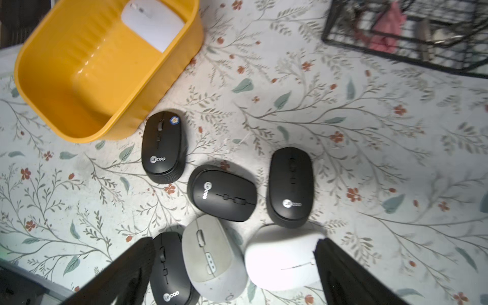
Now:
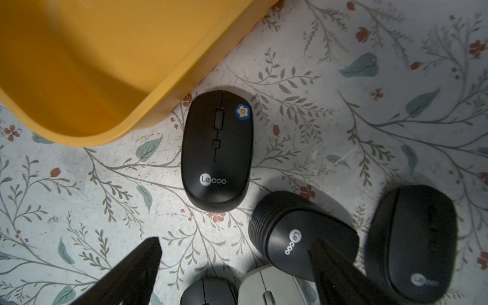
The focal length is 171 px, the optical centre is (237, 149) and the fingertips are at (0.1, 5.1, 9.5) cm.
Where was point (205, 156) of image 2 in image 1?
[153, 146]
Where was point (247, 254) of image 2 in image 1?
[191, 214]
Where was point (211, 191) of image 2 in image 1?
[156, 165]
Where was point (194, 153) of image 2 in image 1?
[147, 146]
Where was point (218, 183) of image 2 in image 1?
[160, 160]
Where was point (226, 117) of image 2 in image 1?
[164, 124]
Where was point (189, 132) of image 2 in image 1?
[145, 135]
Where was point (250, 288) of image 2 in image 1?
[189, 231]
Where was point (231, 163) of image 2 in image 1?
[167, 147]
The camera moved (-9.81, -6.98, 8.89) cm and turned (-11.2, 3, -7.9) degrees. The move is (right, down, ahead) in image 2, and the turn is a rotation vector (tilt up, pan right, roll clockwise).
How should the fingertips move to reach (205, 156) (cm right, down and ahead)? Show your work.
Match in image 1: (153, 146)
Lens distortion: small
Corrected for the turn = (153, 146) rotated by (11.2, -3, 7.9) degrees = (142, 99)
Parallax in x = 142 - 205 = -63 px
Pixels from centre = 142 - 237 = -95 px
Depth = (focal length × move right - pixels from centre × move ahead) / parallax = (171 × (-9.81) - (-95) × 8.89) / (-63) = (-1677.51 - (-844.55)) / (-63) = -832.96 / (-63) = 13.2 cm
Right of the camera = (x - centre x) × depth / focal length = (205 - 237) × 13.2 / 171 = -2.5 cm
Down from the camera = (y - centre y) × depth / focal length = (156 - 149) × 13.2 / 171 = 0.5 cm
Offset = (right, down, depth) - fingertips = (-2.5, 0.5, 13.2) - (0.1, 5.1, 9.5) = (-2.6, -4.6, 3.7) cm
Between the fingers? no
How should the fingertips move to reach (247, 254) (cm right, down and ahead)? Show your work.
Match in image 1: (191, 214)
Lens distortion: small
Corrected for the turn = (191, 214) rotated by (11.2, -3, 7.9) degrees = (178, 172)
Parallax in y = 172 - 254 = -82 px
Pixels from centre = 172 - 149 = 23 px
Depth = (focal length × move down - pixels from centre × move ahead) / parallax = (171 × (-6.98) - 23 × 8.89) / (-82) = (-1193.58 - 204.47) / (-82) = -1398.05 / (-82) = 17.0 cm
Right of the camera ≈ 1.0 cm
Down from the camera ≈ 9.7 cm
Offset = (right, down, depth) - fingertips = (1.0, 9.7, 17.0) - (0.1, 5.1, 9.5) = (0.9, 4.6, 7.5) cm
Between the fingers? no
